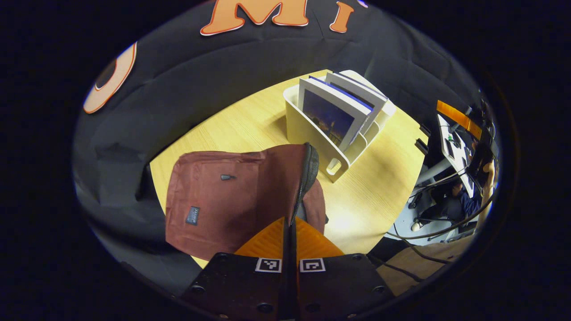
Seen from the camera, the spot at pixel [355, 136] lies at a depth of 27.2 centimetres.
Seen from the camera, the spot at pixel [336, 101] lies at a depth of 23.8 centimetres.
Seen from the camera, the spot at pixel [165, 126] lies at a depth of 35.7 centimetres.
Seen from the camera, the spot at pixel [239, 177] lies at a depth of 33.1 centimetres.
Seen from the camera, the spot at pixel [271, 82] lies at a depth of 57.8 centimetres.
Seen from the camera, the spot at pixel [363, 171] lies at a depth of 42.0 centimetres.
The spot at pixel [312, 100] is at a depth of 28.6 centimetres.
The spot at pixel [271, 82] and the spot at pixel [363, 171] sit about 59.0 centimetres from each other.
